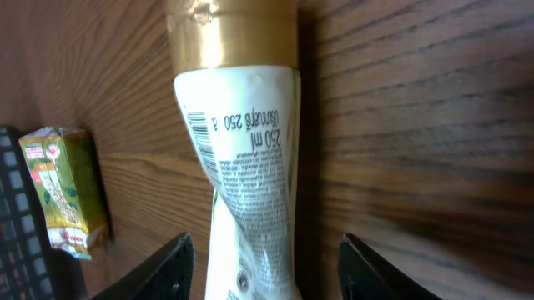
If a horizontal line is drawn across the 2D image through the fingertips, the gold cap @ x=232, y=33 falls above it.
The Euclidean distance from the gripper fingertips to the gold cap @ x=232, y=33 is 7cm.
